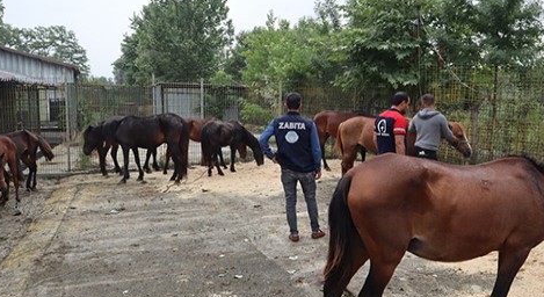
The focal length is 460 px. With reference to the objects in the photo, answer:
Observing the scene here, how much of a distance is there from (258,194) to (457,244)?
5739 millimetres

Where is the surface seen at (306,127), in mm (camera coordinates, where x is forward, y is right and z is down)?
(5578, 428, -261)

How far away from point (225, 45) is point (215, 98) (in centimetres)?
1902

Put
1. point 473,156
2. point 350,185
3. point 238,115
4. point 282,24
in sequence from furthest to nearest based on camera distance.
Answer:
1. point 282,24
2. point 238,115
3. point 473,156
4. point 350,185

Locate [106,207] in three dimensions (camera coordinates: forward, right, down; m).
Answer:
(7.98, -2.75, 0.98)

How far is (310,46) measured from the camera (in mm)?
14325

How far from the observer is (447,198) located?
3082 millimetres

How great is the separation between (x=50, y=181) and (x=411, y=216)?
928 cm

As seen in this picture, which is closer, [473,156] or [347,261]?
[347,261]

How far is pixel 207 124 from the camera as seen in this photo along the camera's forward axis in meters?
10.4

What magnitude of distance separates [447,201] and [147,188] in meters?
7.31

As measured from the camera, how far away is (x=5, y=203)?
26.7 feet

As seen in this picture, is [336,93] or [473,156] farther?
[336,93]

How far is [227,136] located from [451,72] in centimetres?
500

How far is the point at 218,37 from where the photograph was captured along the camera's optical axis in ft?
103

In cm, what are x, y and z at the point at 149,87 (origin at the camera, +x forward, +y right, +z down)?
(1236, -318, -159)

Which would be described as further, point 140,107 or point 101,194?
point 140,107

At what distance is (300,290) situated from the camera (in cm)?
439

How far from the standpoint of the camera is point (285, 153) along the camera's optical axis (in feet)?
18.5

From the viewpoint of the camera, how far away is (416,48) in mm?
9889

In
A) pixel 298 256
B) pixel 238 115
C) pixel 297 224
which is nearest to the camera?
pixel 298 256

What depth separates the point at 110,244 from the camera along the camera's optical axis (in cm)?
601

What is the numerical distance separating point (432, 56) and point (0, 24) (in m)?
45.3
